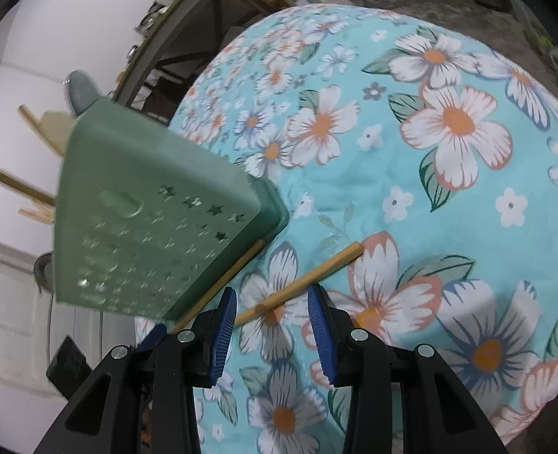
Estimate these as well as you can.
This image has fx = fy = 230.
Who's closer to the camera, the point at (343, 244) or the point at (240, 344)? Looking at the point at (343, 244) and the point at (240, 344), the camera sits closer to the point at (343, 244).
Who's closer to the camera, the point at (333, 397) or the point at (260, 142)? Looking at the point at (333, 397) and the point at (260, 142), the camera sits closer to the point at (333, 397).
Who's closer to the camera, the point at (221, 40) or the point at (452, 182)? Looking at the point at (221, 40) and the point at (452, 182), the camera sits closer to the point at (452, 182).
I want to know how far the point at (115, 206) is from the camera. The point at (115, 206) sits 10.1cm from the camera.
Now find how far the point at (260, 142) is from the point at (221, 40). The real-world distance between the point at (221, 40) and the point at (260, 142) is approximately 159.6cm.
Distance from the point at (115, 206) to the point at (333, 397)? The actual distance between the point at (333, 397) and the point at (115, 206) is close to 15.3cm.
